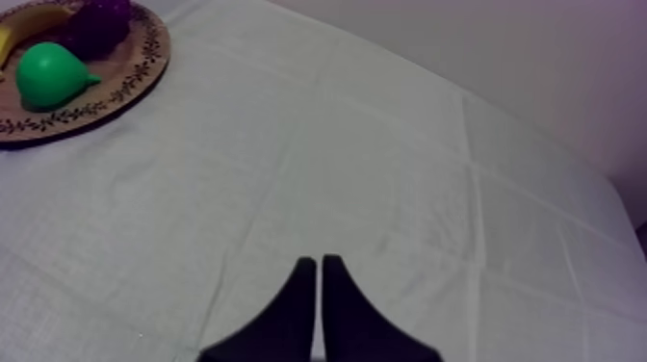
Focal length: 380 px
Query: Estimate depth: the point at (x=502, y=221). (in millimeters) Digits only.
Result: 403
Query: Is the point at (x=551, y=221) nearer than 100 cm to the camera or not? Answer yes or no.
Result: Yes
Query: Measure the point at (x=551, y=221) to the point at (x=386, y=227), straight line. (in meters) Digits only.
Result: 0.255
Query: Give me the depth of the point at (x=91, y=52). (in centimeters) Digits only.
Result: 38.2
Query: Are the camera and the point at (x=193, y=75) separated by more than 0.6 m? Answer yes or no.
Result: No
